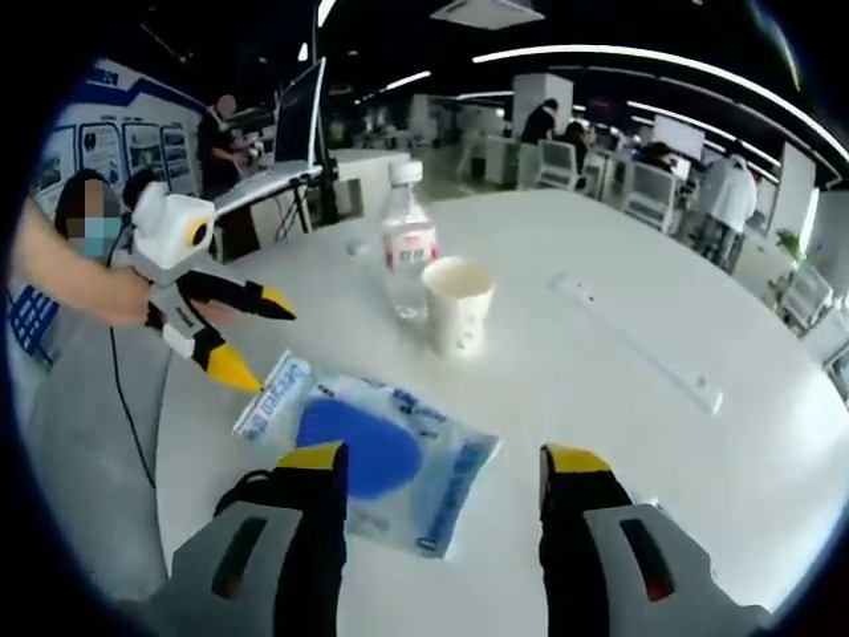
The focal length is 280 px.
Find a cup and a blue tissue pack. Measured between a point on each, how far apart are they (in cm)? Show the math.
Cup: at (458, 284), depth ≈ 26.5 cm
Blue tissue pack: at (414, 461), depth ≈ 19.2 cm
Difference in the image plane ≈ 14.4 cm
Depth difference = 26.5 - 19.2 = 7.3 cm
Total distance = sqrt(difference in the image plane^2 + depth difference^2) = sqrt(14.4^2 + 7.3^2) = 16.1 cm
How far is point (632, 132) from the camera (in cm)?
211.6
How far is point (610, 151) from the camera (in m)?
2.450
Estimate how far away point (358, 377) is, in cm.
26.5
